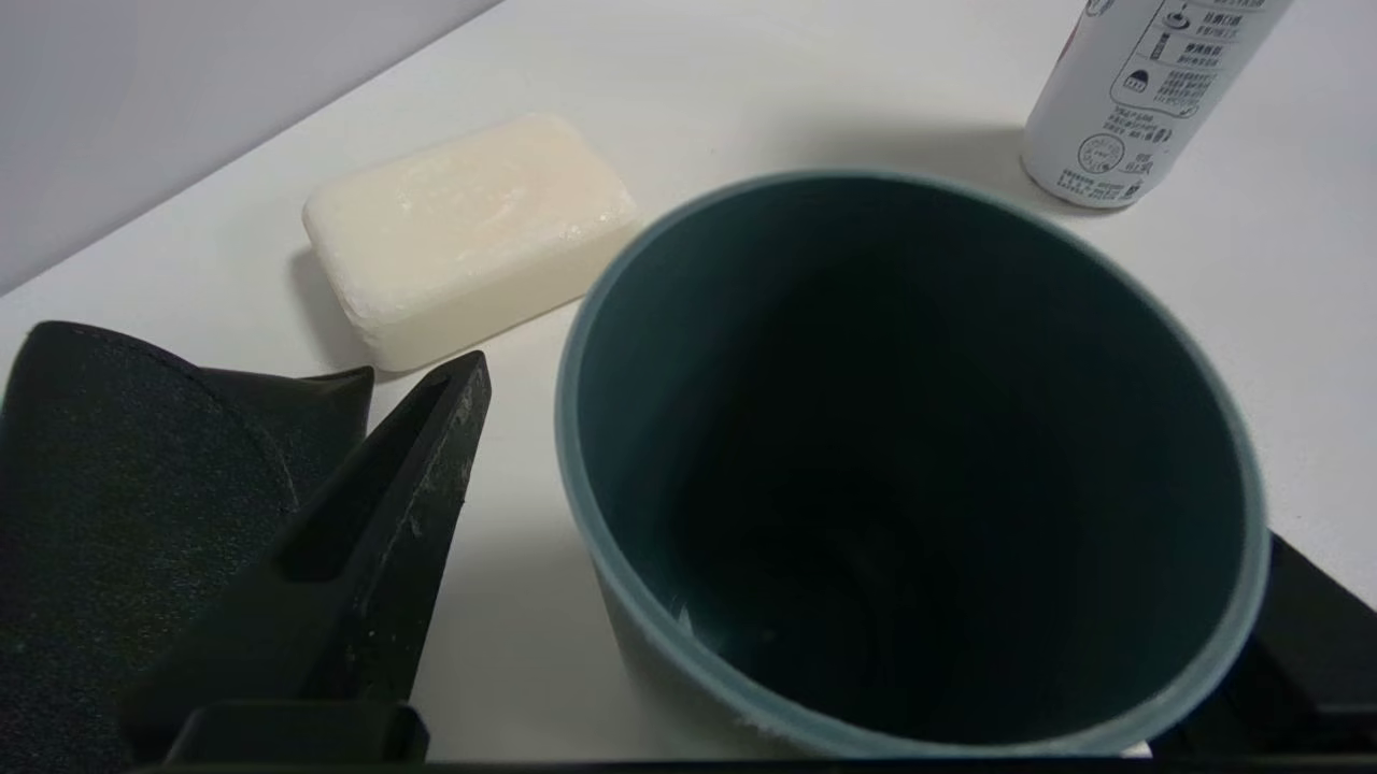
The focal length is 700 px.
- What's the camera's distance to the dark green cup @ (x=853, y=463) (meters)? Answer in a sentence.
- The depth of the dark green cup @ (x=853, y=463) is 0.131 meters.
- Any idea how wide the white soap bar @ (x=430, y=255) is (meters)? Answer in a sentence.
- The real width of the white soap bar @ (x=430, y=255) is roughly 0.088 meters.
